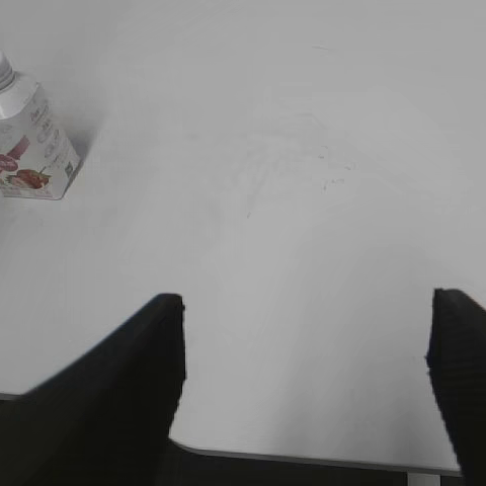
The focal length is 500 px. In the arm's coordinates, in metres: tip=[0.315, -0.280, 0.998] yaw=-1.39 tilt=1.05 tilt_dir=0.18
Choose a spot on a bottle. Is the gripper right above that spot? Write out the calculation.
Bottle: at (28, 142)
Going straight down, the gripper lands at: (304, 485)
Offset right in the image: about -0.216 m
Offset up in the image: about 0.237 m
Image right, in the arm's axes = (cos(yaw), sin(yaw)) = (cos(-1.39), sin(-1.39)) = (0.180, -0.984)
Image up, in the arm's axes = (-sin(yaw), cos(yaw)) = (0.984, 0.180)
Move = offset right * image right + offset up * image up = -0.216 * (0.180, -0.984) + 0.237 * (0.984, 0.180) = (0.194, 0.255) m
Goal = tip + move = (0.315, -0.280) + (0.194, 0.255) = (0.509, -0.025) m
Length of the move = sqrt(0.194^2 + 0.255^2) = 0.320 m
Lined up (within 0.02 m)? 0.320 >= 0.02, so no
